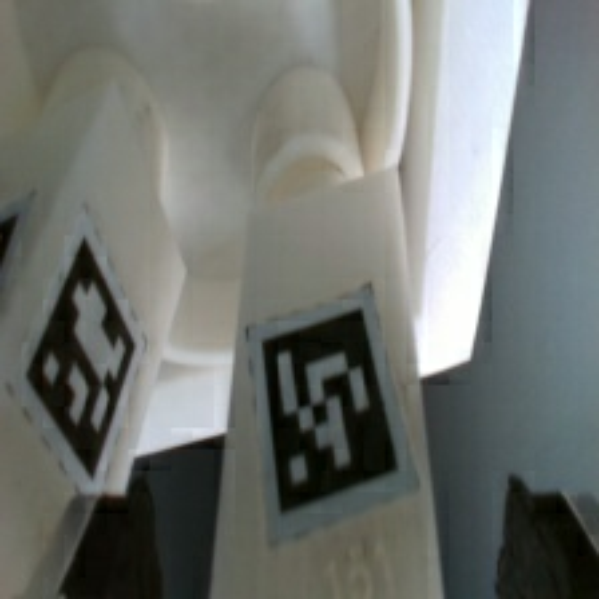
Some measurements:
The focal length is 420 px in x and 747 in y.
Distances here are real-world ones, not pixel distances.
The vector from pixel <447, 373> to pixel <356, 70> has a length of 10.7 cm.
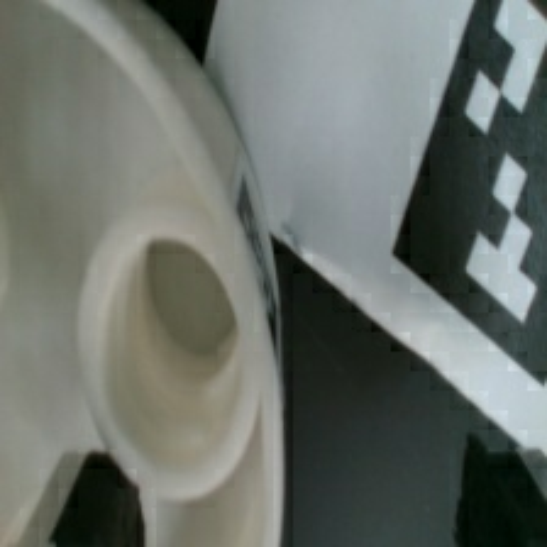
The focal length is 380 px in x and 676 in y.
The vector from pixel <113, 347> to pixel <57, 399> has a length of 3.3 cm.
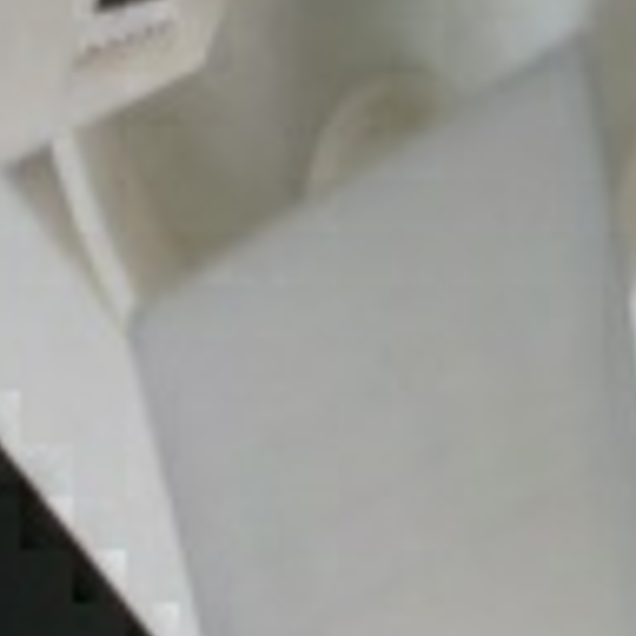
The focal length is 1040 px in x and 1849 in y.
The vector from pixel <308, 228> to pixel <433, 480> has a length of 1.4 cm.
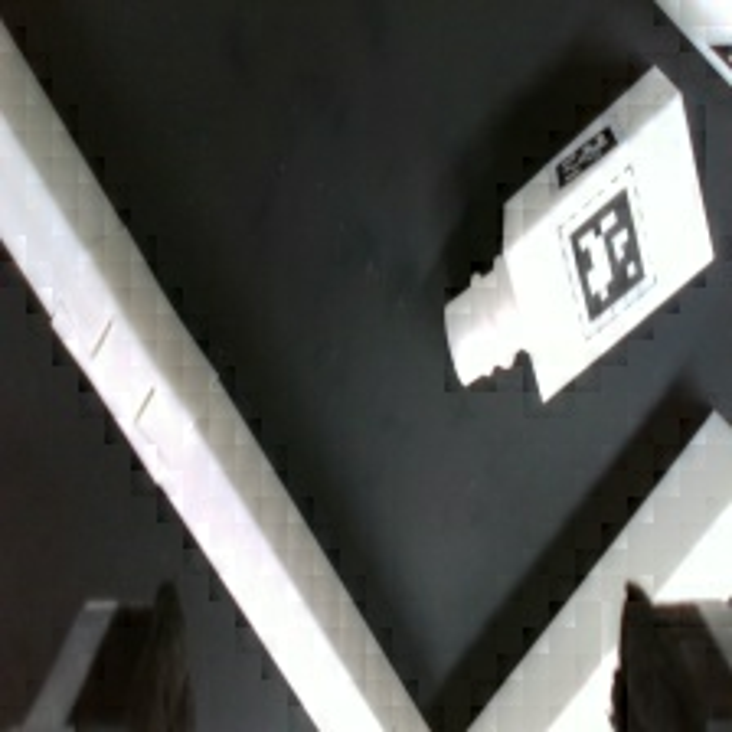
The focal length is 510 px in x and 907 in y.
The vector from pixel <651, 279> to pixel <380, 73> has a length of 10.7 cm.
